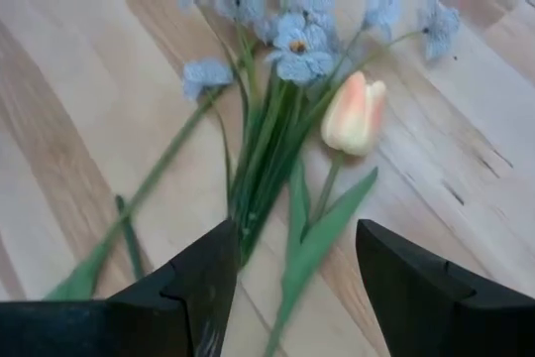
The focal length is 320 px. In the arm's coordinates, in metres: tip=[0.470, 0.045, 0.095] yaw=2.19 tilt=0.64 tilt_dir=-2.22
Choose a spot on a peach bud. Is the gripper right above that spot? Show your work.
Peach bud: at (355, 113)
Where the gripper would land: (315, 245)
Gap right in the picture: about 0.026 m
Gap up in the picture: about 0.075 m
Picture right, in the arm's axes = (cos(yaw), sin(yaw)) = (cos(2.19), sin(2.19)) = (-0.580, 0.814)
Picture up, in the arm's axes = (-sin(yaw), cos(yaw)) = (-0.814, -0.580)
Move = gap right * picture right + gap up * picture up = 0.026 * (-0.580, 0.814) + 0.075 * (-0.814, -0.580) = (-0.076, -0.022) m
New position = tip + move = (0.470, 0.045) + (-0.076, -0.022) = (0.394, 0.023) m
Distance to move = sqrt((-0.076)^2 + (-0.022)^2) = 0.079 m
Lined up (within 0.02 m)? 0.079 >= 0.02, so no
